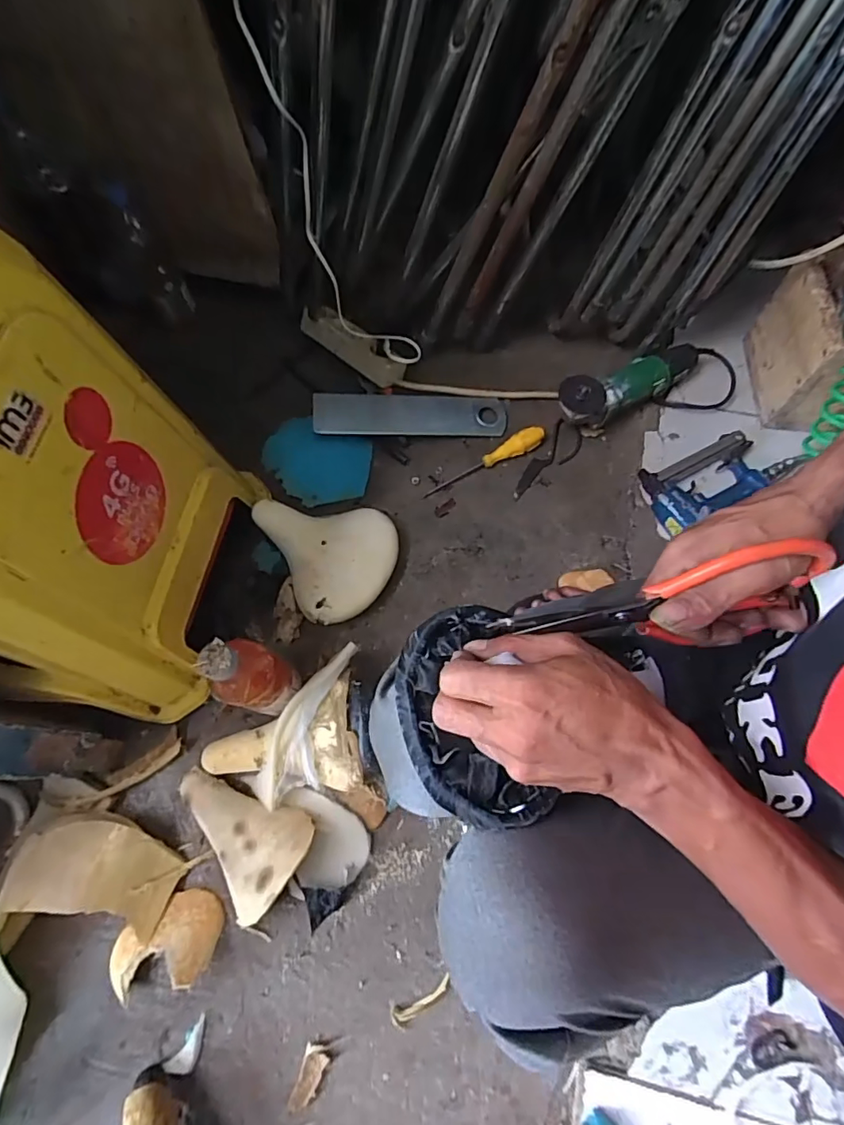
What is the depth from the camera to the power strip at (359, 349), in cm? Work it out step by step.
Opposite edges: (304, 311), (400, 380)
Actual size across the view ≈ 19.5 cm
Size in pixels = √((400 - 304)² + (380 - 311)²) = 118 px
Focal length ≈ 520 px
Depth = focal length × actual size / size in pixels = 520 × 19.5 / 118 = 85.9 cm
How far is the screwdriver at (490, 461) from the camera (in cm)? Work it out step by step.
Opposite edges: (424, 494), (546, 434)
Actual size across the view ≈ 21.2 cm
Size in pixels = √((546 - 424)² + (494 - 434)²) = 136 px
Depth = focal length × actual size / size in pixels = 520 × 21.2 / 136 = 81.1 cm
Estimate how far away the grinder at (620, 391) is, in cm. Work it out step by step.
Opposite edges: (559, 403), (698, 363)
Actual size across the view ≈ 23.4 cm
Size in pixels = √((698 - 559)² + (403 - 363)²) = 145 px
Depth = focal length × actual size / size in pixels = 520 × 23.4 / 145 = 83.9 cm
